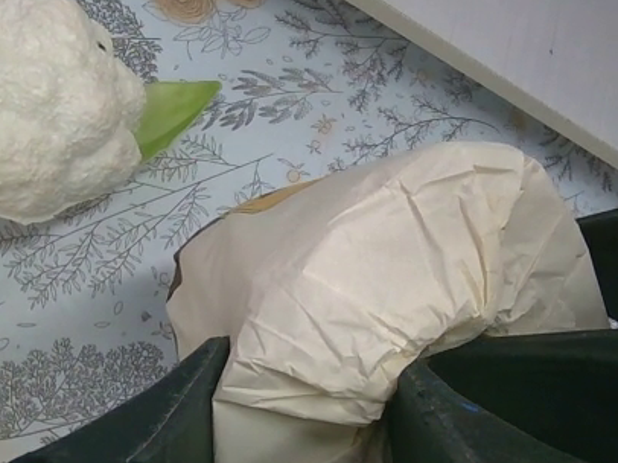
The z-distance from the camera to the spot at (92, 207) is 32 centimeters.
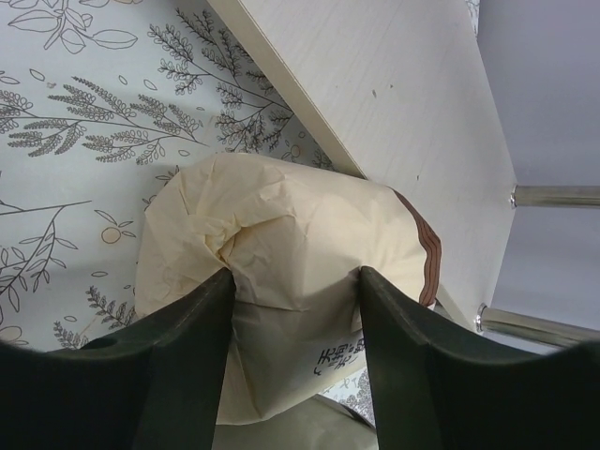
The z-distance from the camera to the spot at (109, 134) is 17 centimeters.
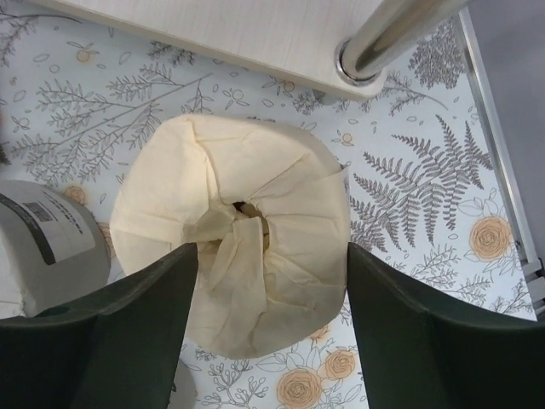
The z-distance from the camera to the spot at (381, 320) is 10 centimeters.
